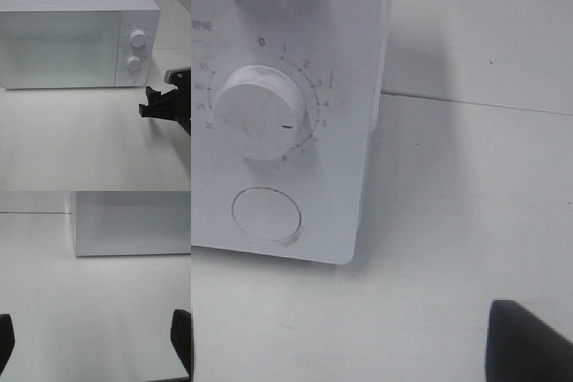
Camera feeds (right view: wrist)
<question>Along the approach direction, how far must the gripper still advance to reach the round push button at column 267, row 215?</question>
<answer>146 millimeters.</answer>
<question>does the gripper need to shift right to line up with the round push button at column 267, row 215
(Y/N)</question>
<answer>N.</answer>
